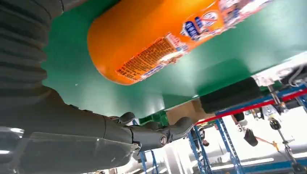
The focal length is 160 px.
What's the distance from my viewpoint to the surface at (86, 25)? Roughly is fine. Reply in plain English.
It's roughly 18 cm from the lens.
